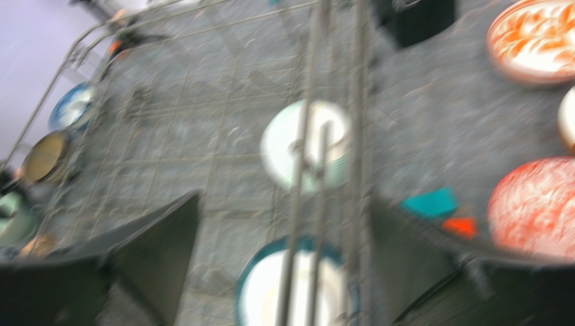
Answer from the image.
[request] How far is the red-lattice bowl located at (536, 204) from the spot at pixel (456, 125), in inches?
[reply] 4.7 inches.
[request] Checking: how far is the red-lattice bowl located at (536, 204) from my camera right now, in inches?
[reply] 11.4 inches.
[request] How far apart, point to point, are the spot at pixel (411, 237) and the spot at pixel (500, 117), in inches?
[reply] 13.5 inches.
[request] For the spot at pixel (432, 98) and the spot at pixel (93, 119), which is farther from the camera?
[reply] The spot at pixel (93, 119).
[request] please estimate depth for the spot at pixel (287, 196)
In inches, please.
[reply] 16.1 inches.
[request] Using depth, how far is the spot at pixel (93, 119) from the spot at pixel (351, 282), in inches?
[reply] 22.0 inches.
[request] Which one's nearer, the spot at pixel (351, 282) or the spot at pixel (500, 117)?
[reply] The spot at pixel (351, 282).
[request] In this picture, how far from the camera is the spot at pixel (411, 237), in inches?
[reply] 3.7 inches.
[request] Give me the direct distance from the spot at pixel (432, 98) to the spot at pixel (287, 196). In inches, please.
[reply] 9.3 inches.
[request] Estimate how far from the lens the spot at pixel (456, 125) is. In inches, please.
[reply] 14.3 inches.
